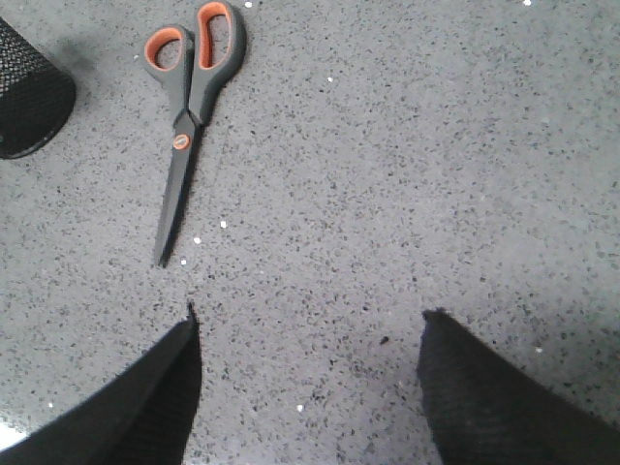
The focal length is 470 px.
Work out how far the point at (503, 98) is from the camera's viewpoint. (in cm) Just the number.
25.4
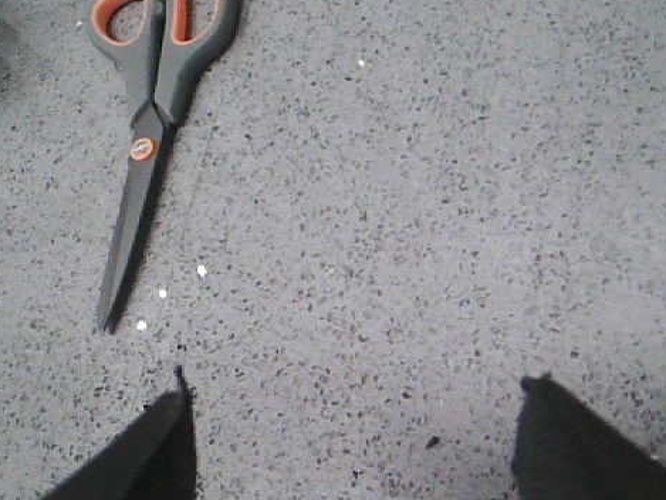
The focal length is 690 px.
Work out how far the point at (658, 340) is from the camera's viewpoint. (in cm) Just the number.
21.2
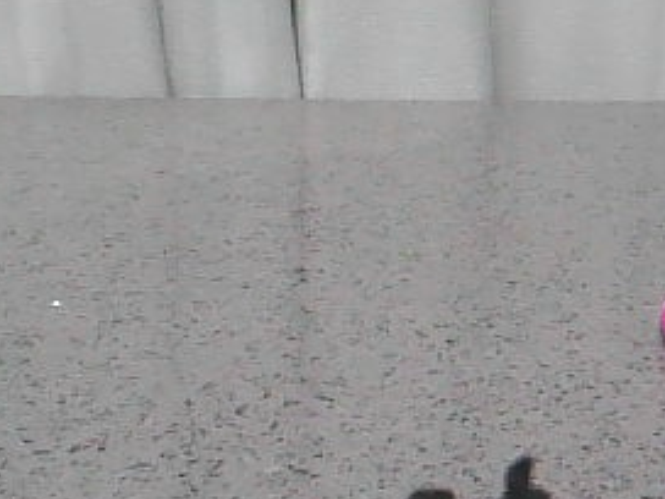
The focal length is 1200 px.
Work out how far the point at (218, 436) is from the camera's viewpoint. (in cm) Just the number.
33.3
